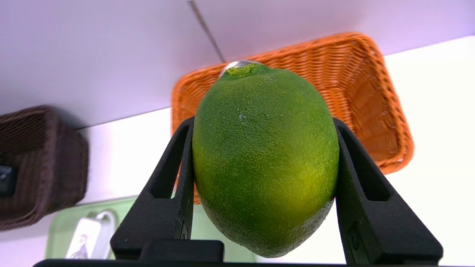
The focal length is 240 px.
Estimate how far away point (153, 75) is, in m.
0.376
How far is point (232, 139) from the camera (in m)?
0.086
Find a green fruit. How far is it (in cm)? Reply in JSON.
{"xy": [266, 149], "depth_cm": 8.3}
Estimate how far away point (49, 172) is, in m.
0.368
